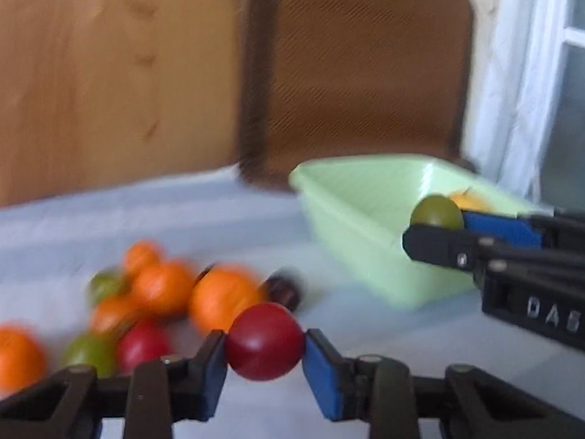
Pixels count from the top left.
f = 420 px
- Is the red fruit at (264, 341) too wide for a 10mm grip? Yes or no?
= Yes.
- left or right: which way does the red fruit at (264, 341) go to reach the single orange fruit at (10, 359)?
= left
